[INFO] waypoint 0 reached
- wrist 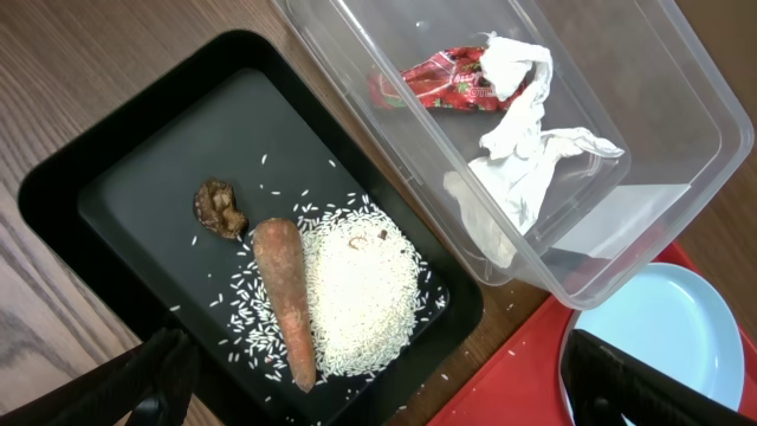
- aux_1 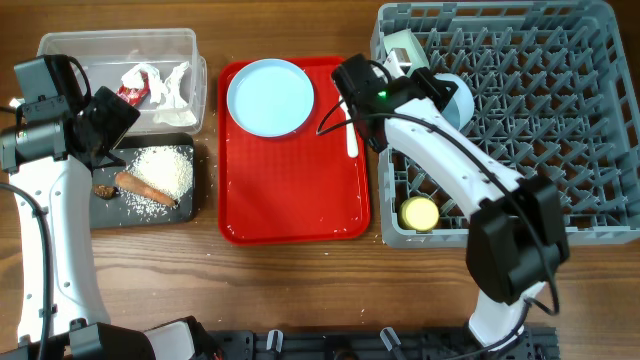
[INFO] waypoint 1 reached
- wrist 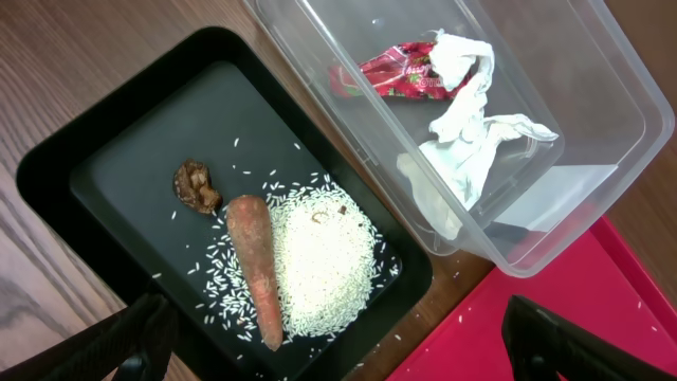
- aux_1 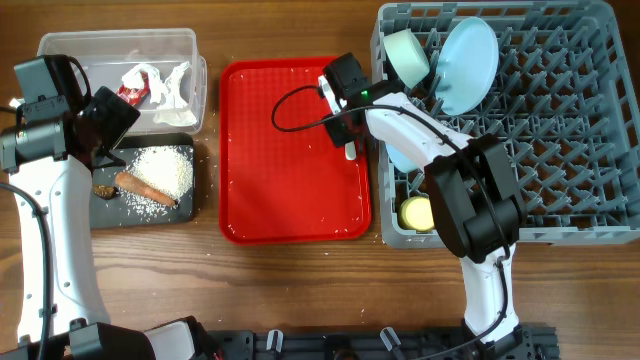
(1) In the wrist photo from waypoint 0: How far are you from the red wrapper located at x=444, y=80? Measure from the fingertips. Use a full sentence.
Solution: The gap between the jaw tips and the red wrapper located at x=444, y=80 is about 25.8 centimeters.
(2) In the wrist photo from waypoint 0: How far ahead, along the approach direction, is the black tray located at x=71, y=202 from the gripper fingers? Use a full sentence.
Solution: The gripper's remaining advance to be level with the black tray located at x=71, y=202 is 16.7 centimeters.
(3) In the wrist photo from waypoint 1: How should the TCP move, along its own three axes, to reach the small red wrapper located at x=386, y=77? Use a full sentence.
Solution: The fingertips will meet the small red wrapper located at x=386, y=77 after a gripper-frame move of 4.3 centimeters to the right, 2.9 centimeters up and 24.8 centimeters forward.
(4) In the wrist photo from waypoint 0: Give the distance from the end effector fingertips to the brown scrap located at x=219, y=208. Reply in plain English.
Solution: Straight-line range from the fingertips to the brown scrap located at x=219, y=208: 20.5 centimeters.
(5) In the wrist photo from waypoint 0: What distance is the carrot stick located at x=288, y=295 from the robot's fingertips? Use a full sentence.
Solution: From the end effector fingertips to the carrot stick located at x=288, y=295 it is 18.0 centimeters.
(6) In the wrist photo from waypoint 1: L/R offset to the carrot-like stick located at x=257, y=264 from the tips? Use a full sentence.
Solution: Laterally, the carrot-like stick located at x=257, y=264 lies away from the gripper tips by 6.2 centimeters to the left.
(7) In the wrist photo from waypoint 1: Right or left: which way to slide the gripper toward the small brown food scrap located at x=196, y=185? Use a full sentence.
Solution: Relative to the end effector, the small brown food scrap located at x=196, y=185 falls on the left.
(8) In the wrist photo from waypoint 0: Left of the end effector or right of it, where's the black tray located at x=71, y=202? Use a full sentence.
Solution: In the photo, the black tray located at x=71, y=202 is found to the left of the gripper.
